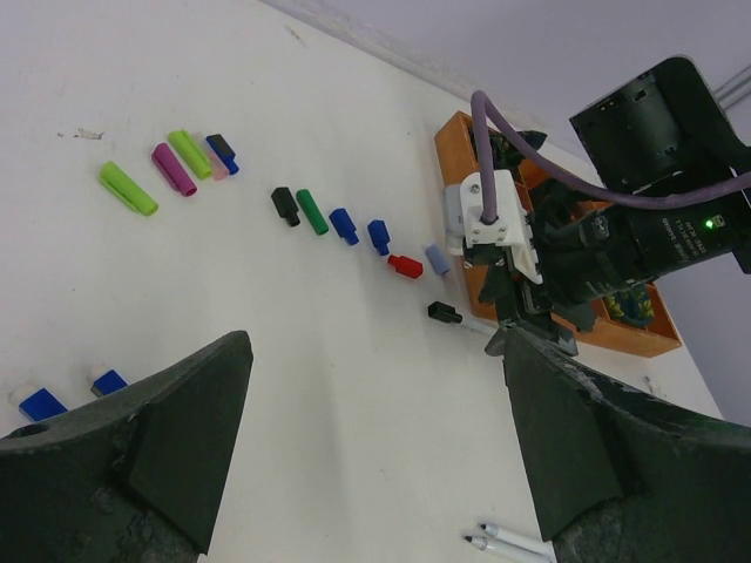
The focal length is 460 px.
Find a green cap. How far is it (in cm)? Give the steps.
Pixel: (113, 178)
Edges: (102, 168), (152, 212)
Size in pixels = sqrt((152 - 102)^2 + (212 - 168)^2) = 67 px
True size ≈ 4.2 cm
Distance = focal length * true size / size in pixels = 460 * 4.2 / 67 = 28.8 cm
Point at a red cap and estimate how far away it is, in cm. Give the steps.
Pixel: (407, 266)
Edges: (389, 260), (422, 272)
Size in pixels = sqrt((422 - 389)^2 + (272 - 260)^2) = 35 px
True size ≈ 3.4 cm
Distance = focal length * true size / size in pixels = 460 * 3.4 / 35 = 44.7 cm
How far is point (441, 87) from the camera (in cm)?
66.7
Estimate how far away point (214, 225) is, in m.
0.335
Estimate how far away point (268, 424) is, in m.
0.286
